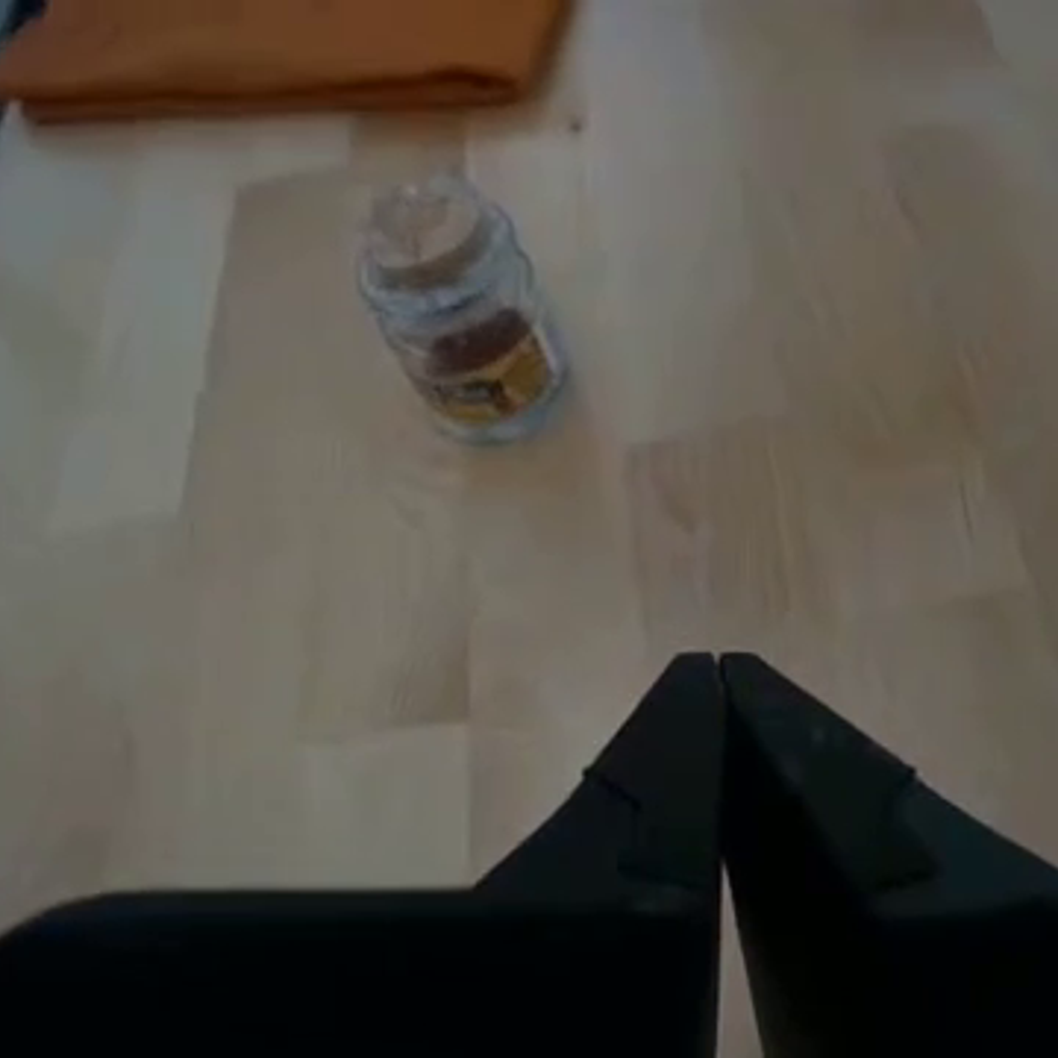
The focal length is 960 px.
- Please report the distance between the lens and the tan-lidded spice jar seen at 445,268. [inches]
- Around 8.4 in.
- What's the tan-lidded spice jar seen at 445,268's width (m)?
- Around 0.038 m.
